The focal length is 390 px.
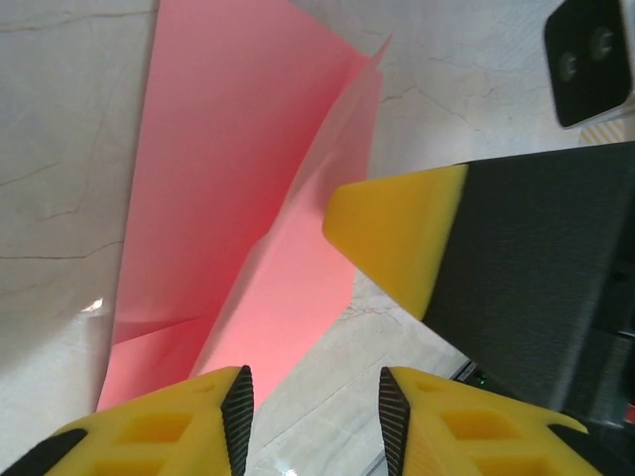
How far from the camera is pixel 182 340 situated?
0.13m

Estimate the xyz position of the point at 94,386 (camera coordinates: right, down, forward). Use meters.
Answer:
(-0.062, 0.042, 0.109)

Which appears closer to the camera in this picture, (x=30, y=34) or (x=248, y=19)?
(x=30, y=34)

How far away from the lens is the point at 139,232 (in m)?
0.11

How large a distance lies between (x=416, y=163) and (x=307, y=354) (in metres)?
0.11

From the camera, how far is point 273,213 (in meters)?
0.14

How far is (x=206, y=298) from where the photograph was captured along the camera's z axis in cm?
13.0

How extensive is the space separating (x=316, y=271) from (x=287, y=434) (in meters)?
0.08

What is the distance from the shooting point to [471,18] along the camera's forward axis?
8.11 inches

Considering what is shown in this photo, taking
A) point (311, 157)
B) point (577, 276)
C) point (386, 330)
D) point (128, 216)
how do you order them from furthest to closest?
point (386, 330) > point (311, 157) > point (128, 216) > point (577, 276)

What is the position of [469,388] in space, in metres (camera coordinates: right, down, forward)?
(0.031, 0.029, 0.076)

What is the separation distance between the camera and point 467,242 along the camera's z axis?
0.08m

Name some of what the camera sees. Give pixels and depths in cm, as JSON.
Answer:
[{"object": "paper", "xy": [228, 199], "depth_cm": 12.5}]

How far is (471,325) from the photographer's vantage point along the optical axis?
8.3cm

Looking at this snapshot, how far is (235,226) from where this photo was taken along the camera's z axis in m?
0.13

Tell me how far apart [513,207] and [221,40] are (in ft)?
0.29

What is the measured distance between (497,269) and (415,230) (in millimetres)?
19
